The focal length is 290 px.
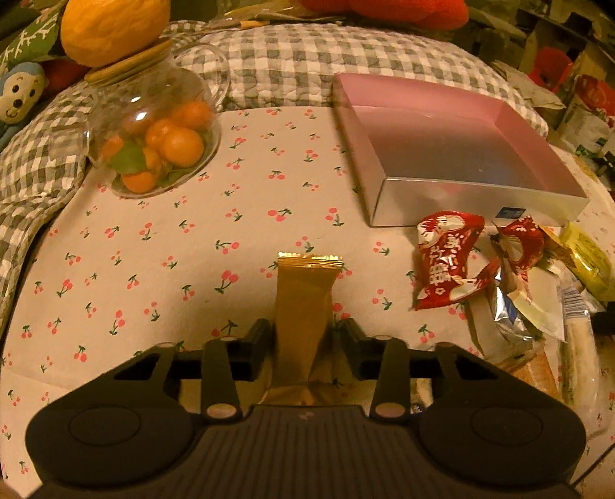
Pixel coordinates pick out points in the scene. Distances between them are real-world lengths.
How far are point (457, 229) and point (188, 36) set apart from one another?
666 mm

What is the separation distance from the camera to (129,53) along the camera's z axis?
146 millimetres

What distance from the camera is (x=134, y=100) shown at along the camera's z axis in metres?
0.178

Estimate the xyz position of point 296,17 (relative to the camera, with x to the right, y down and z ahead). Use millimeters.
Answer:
(-14, -414, 354)

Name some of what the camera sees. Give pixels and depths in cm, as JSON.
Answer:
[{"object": "cherry-print cloth", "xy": [154, 269], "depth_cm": 19.0}, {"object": "gold packet", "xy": [306, 303], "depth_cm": 13.7}, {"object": "checked cushion", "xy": [308, 65], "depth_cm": 28.2}]

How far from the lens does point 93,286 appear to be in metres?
0.181

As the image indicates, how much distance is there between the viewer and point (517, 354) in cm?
13.4

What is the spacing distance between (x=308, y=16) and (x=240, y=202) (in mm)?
412

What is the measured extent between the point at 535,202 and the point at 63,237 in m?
0.430

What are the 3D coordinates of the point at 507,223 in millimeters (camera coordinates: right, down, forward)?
(180, -33, 206)

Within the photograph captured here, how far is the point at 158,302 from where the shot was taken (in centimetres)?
17.6

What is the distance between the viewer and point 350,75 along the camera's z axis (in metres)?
0.276

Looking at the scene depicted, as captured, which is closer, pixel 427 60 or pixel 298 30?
pixel 427 60

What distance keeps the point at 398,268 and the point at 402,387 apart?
13.0 cm

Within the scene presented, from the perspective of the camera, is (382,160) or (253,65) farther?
(253,65)

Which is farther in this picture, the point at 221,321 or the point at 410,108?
the point at 410,108

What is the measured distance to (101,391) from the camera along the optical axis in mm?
56

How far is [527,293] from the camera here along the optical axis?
0.149 metres
